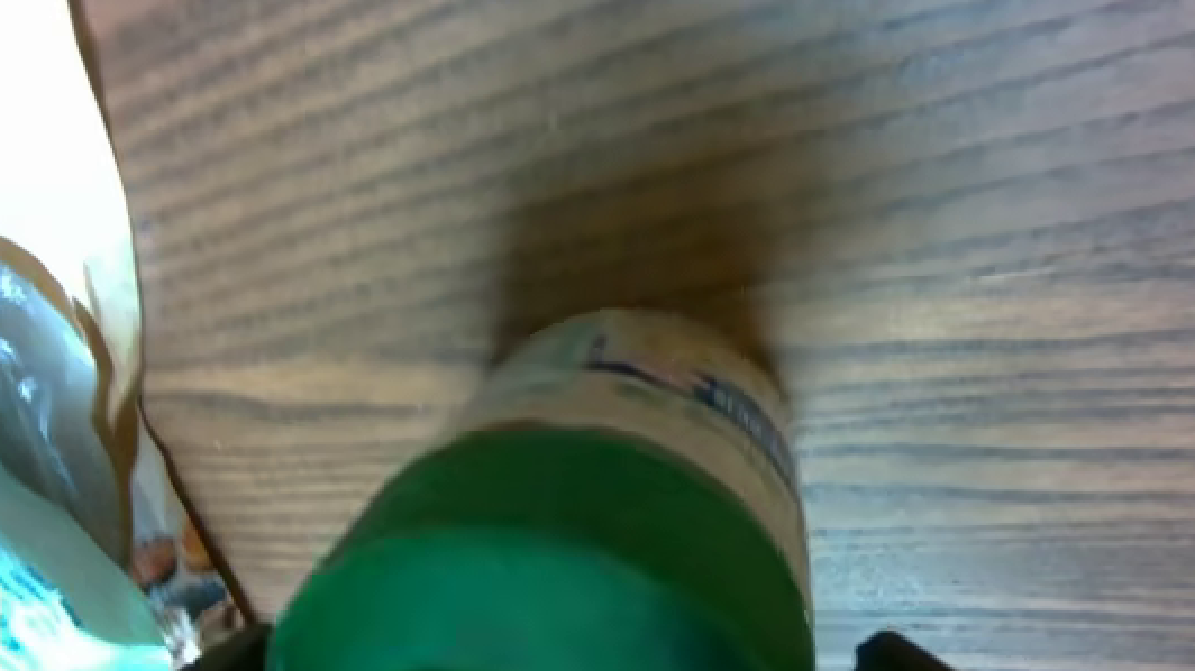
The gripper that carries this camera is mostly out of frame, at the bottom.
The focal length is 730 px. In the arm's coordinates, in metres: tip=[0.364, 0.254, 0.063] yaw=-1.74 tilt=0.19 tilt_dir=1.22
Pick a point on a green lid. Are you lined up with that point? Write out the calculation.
Green lid: pixel (542, 651)
Where the gripper would land: (652, 441)
Error right in the image ≈ -0.001 m
Error up in the image ≈ 0.022 m (as if seen from straight overhead; perspective puts the point's pixel below the landing spot)
Image right, in the arm's axes = (cos(yaw), sin(yaw)) = (cos(-1.74), sin(-1.74)) = (-0.168, -0.986)
Image up, in the arm's axes = (-sin(yaw), cos(yaw)) = (0.986, -0.168)
Move = error right · image right + error up · image up = -0.001 · (-0.168, -0.986) + 0.022 · (0.986, -0.168) = (0.022, -0.003) m
Target = tip + move = (0.364, 0.254) + (0.022, -0.003) = (0.386, 0.251) m
Distance to move = √(0.022² + (-0.003)²) = 0.022 m
Lined up (within 0.02 m)? 0.022 ≥ 0.02, so no
